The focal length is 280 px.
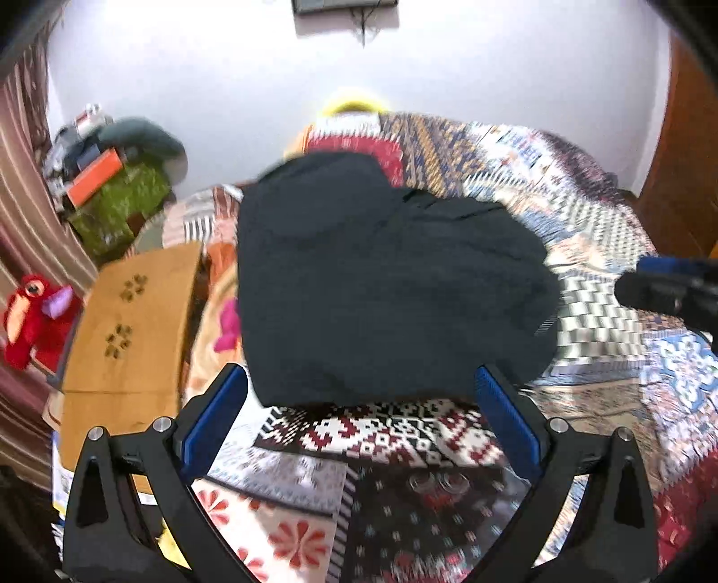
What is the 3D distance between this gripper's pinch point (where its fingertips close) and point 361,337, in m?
0.044

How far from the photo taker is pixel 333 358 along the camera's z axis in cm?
16.9

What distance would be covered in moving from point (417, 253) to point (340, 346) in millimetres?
90

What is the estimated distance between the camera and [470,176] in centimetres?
37.5

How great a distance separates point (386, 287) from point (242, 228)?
5.84 inches

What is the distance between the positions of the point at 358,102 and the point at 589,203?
957 mm

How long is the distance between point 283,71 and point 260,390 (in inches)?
45.90

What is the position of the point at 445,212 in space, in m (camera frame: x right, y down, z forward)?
(0.082, -0.075, 0.250)

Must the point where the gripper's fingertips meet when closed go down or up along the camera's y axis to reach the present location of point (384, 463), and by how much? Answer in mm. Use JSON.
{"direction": "down", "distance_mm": 86}

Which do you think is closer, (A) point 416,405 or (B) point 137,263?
(A) point 416,405

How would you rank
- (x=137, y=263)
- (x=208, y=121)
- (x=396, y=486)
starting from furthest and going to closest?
(x=208, y=121)
(x=137, y=263)
(x=396, y=486)

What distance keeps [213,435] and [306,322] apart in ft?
0.351

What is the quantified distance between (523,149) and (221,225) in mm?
704

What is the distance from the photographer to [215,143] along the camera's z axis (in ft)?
3.333

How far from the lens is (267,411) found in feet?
0.697

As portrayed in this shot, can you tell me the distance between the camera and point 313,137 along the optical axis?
1.265ft

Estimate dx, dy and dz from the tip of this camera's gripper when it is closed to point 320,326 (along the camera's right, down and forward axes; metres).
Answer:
(-0.025, -0.011, 0.046)

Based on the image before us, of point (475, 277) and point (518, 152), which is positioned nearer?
point (475, 277)

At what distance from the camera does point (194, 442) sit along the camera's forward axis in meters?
0.064

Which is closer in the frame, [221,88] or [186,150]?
[221,88]

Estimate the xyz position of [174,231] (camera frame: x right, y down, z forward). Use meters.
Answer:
(-0.507, -0.162, 0.619)

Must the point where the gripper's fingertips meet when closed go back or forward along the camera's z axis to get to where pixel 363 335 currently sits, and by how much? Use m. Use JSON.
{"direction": "forward", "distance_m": 0.044}

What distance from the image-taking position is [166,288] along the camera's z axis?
1.400ft

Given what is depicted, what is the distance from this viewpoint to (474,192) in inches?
14.08

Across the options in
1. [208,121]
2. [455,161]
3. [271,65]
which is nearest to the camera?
[455,161]

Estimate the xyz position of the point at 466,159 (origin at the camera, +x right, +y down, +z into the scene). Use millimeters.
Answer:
(177, -216, 396)

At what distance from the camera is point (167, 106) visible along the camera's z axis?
0.807 metres
